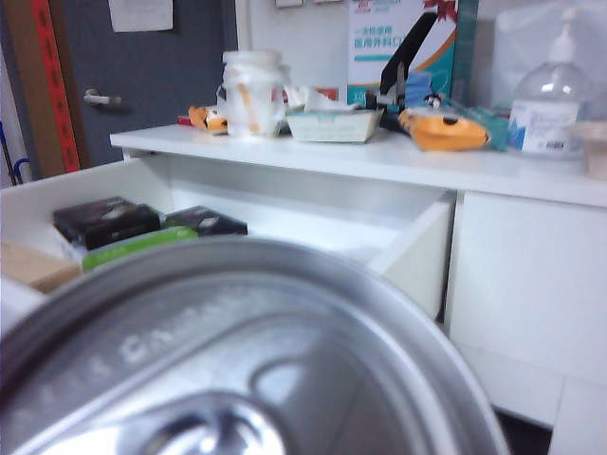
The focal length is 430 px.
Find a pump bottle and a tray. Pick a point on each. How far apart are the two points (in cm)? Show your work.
Pump bottle: pixel (550, 104), depth ≈ 47.7 cm
Tray: pixel (332, 123), depth ≈ 61.3 cm
Offset across the image ≈ 23.3 cm
Depth offset = 61.3 - 47.7 = 13.6 cm
Total distance = √(offset across the image² + depth offset²) = √(23.3² + 13.6²) = 27.0 cm
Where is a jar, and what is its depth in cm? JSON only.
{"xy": [252, 90], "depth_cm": 64.2}
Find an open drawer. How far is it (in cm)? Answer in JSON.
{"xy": [313, 213], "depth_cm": 57.4}
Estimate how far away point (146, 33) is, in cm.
138.7
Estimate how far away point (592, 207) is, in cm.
40.4
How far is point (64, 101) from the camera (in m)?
1.73
